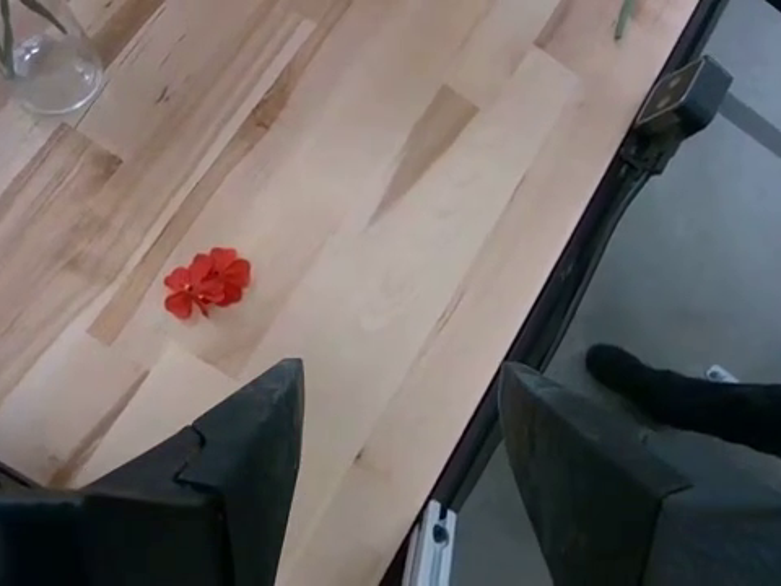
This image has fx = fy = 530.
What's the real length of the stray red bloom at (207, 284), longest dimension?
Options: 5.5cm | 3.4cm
5.5cm

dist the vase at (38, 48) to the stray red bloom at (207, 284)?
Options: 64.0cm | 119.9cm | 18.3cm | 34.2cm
18.3cm

